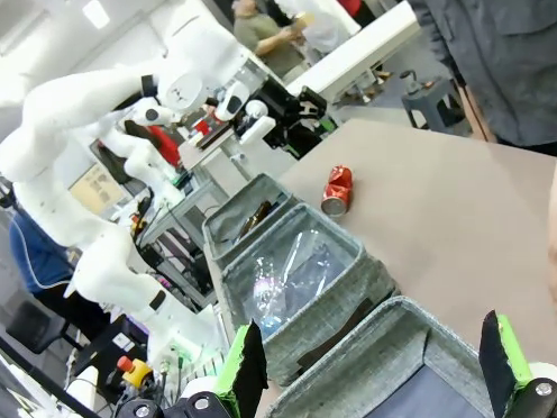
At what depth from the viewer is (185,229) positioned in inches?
100.40

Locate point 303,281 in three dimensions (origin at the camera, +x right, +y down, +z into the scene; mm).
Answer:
(42, 123, 686)

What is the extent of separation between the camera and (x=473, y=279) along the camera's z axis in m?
0.468

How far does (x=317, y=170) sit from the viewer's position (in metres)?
1.063

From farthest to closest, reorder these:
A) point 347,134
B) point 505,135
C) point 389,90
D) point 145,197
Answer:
point 389,90 > point 145,197 > point 347,134 > point 505,135

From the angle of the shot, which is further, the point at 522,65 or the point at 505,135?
the point at 505,135

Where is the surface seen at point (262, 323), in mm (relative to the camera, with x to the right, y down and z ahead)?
(-26, 180, 630)

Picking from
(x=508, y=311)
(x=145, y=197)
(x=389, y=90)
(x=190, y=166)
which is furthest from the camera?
(x=389, y=90)

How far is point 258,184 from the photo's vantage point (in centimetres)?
103.8

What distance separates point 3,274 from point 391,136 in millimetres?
4343

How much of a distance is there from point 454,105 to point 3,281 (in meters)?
4.411

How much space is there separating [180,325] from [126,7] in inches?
187.93

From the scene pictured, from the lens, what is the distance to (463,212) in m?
0.571

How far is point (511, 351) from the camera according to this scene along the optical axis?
9.3 cm

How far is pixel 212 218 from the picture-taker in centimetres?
105.6

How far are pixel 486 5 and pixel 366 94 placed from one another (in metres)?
3.432

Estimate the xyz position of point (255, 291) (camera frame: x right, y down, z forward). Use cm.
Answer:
(-4.0, 14.3, 69.8)

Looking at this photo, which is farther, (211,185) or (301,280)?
(211,185)

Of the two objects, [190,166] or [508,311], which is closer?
[508,311]

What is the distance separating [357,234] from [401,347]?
30.1 cm

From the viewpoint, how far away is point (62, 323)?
307.3 centimetres

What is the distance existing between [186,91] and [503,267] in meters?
0.572

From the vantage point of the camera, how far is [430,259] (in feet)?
1.796
